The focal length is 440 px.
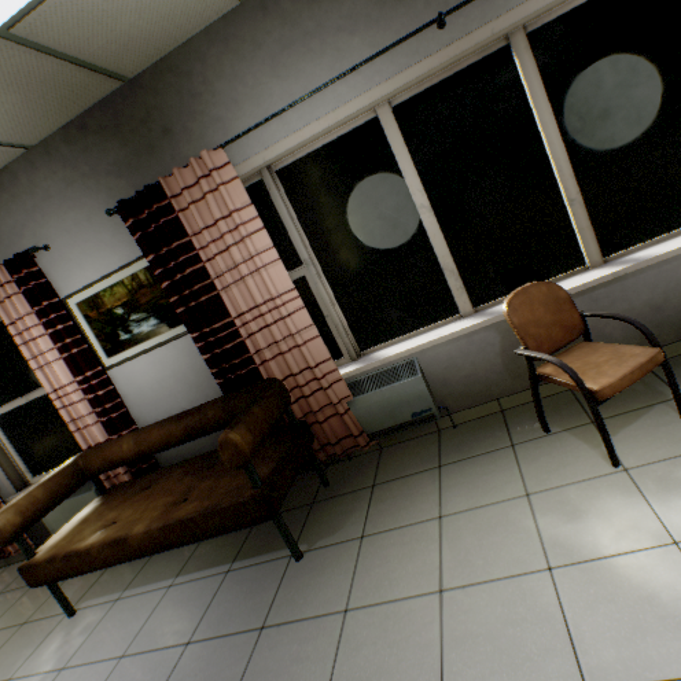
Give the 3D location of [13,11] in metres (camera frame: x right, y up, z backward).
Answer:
(-1.57, 1.59, -2.10)

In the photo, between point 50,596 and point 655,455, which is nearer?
point 655,455

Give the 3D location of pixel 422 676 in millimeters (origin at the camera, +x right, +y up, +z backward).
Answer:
(323, -1311, -1762)

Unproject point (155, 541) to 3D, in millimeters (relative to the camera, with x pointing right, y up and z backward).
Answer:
(-1155, -1256, -2843)

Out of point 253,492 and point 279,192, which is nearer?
point 253,492

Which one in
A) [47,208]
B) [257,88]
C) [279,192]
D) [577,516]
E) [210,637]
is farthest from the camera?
[47,208]

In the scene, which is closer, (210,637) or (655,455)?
(655,455)

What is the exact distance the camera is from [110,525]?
10.7ft

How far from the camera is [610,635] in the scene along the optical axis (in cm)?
158

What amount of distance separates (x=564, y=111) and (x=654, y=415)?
197 cm

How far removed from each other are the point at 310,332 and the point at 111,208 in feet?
6.09

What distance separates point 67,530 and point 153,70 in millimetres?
3463

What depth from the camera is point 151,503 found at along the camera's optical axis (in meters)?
3.22

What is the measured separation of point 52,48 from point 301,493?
10.9ft

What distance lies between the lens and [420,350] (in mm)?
3301

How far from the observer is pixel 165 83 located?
3075 mm

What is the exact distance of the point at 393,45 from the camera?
8.51ft

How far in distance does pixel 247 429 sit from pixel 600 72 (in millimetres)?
3113

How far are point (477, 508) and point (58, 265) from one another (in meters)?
3.72

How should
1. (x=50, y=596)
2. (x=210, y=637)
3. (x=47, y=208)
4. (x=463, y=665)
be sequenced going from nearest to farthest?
(x=463, y=665) < (x=210, y=637) < (x=47, y=208) < (x=50, y=596)

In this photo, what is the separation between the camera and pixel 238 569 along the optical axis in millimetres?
2990

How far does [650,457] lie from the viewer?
222 centimetres

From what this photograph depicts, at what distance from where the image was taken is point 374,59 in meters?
2.65
